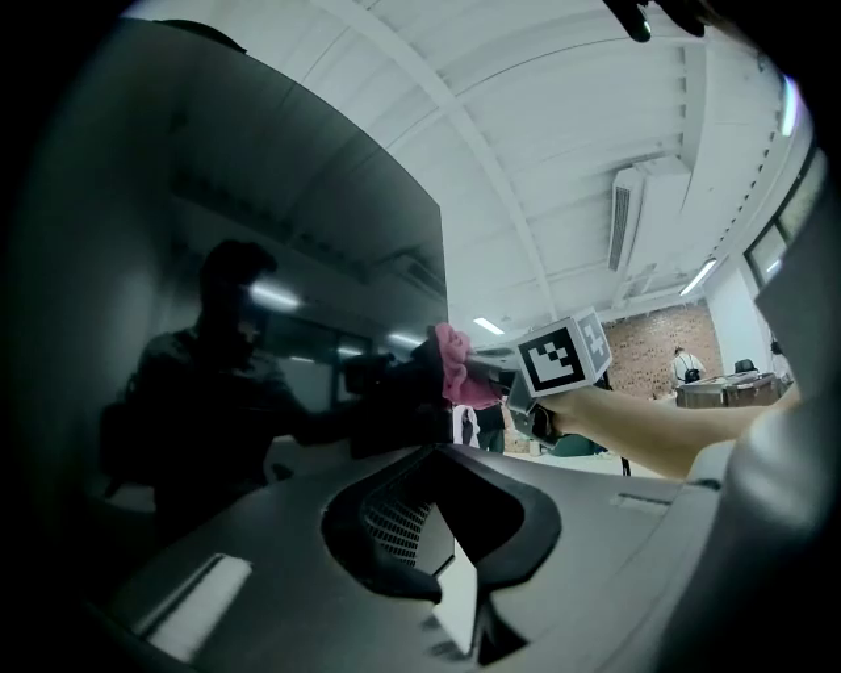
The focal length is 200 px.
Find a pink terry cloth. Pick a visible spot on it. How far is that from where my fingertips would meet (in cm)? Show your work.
Where the fingertips would meet: at (437, 428), depth ≈ 11.0 cm
Pink terry cloth: at (454, 345), depth ≈ 28.7 cm
Forward = object depth − fingertip depth = 28.7 − 11.0 = 17.7 cm
Right of the fingertips ≈ 3.6 cm
Down from the fingertips ≈ -4.1 cm
Distance = √(forward² + right² + down²) = √(17.7² + 3.6² + (-4.1)²) = 18.5 cm
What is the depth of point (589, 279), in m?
2.361
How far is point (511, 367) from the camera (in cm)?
21.0
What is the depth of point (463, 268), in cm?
243.4
